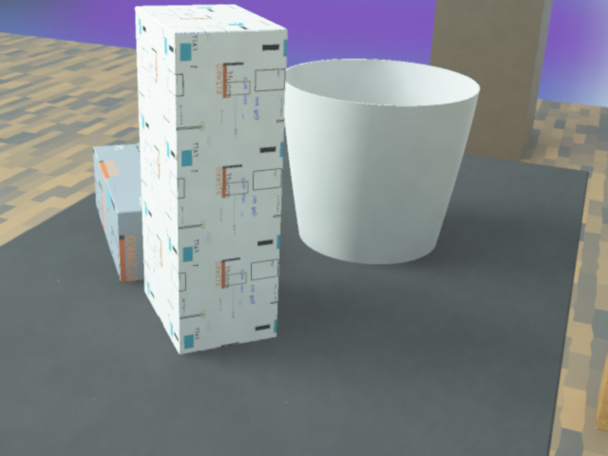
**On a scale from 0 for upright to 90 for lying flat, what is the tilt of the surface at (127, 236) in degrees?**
0 degrees

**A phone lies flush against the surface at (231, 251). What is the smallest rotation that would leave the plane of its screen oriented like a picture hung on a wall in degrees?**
0 degrees

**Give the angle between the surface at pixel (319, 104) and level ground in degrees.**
85 degrees

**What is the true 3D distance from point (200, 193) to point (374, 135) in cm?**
19.6 centimetres

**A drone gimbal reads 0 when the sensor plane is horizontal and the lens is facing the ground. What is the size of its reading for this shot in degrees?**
67 degrees

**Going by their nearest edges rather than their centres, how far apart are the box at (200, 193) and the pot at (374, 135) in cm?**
7.8 centimetres

